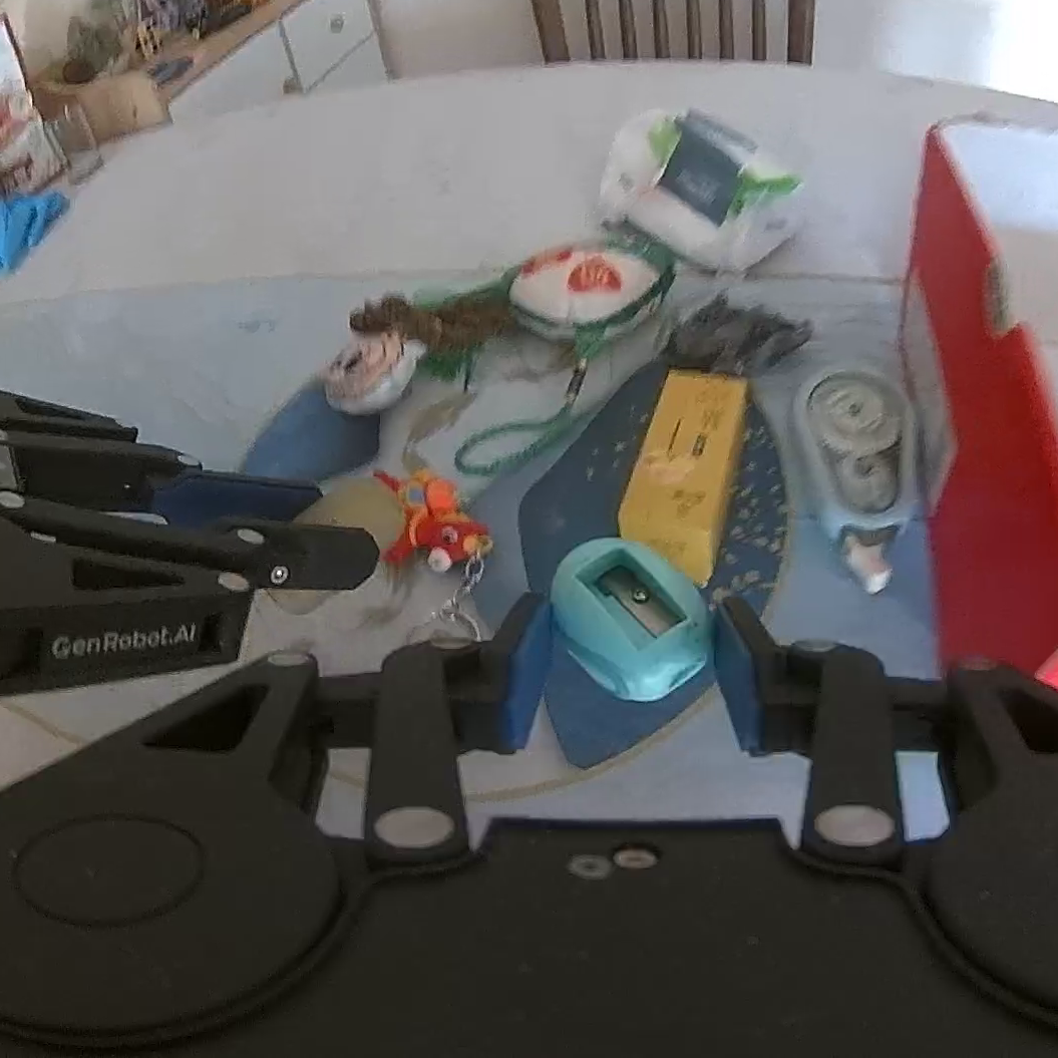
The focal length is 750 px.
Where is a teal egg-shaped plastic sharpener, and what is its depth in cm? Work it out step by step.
Pixel: (628, 612)
Edge pixels: (572, 552), (687, 680)
Size in pixels = sqrt((687 - 572)^2 + (680 - 552)^2) = 172 px
Physical size: about 3.4 cm
Distance from the camera = focal length * physical size / size in pixels = 750 * 3.4 / 172 = 14.8 cm
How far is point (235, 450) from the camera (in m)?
0.323
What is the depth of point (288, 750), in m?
0.069
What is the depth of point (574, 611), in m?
0.143
